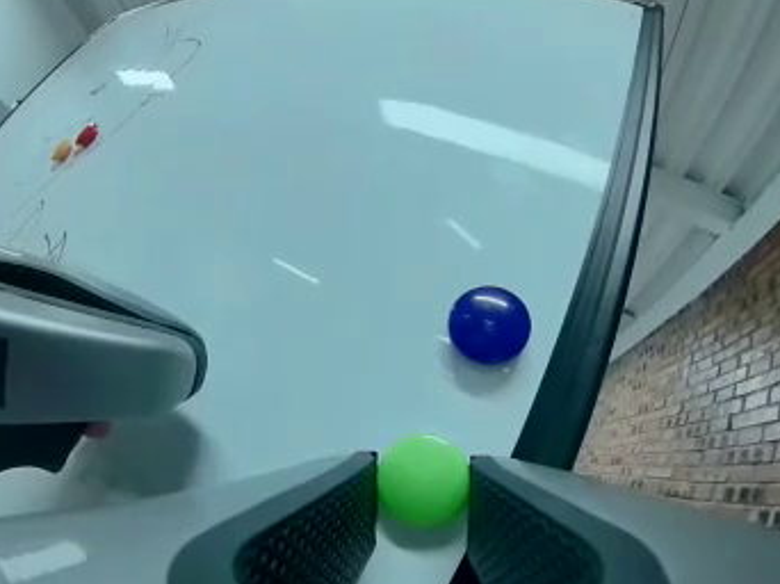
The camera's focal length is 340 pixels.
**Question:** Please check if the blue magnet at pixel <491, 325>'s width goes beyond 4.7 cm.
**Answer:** no

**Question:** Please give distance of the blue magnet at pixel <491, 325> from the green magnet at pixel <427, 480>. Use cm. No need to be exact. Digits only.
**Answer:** 6

